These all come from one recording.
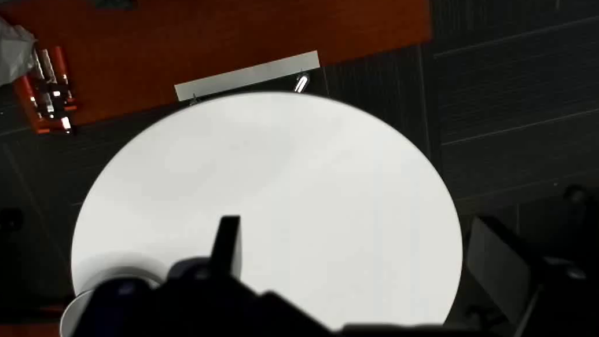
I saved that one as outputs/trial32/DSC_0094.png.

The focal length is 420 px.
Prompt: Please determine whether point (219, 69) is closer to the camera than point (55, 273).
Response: yes

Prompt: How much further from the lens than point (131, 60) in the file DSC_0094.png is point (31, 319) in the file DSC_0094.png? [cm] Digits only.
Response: 24

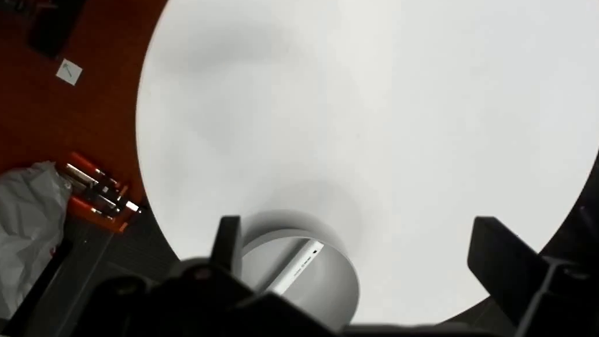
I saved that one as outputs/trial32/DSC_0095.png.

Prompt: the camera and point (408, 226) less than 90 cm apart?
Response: yes

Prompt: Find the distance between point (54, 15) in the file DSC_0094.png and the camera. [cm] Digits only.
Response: 116

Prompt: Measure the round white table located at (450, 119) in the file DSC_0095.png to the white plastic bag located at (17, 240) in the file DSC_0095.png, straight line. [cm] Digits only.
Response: 95

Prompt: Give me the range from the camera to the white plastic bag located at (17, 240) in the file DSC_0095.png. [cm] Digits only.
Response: 94

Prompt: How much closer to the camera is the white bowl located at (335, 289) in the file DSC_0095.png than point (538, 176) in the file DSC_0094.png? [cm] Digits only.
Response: 102

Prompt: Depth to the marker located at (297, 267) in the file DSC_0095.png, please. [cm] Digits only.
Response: 51

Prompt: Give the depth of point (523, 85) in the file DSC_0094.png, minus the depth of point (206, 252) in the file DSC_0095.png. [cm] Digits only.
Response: 90

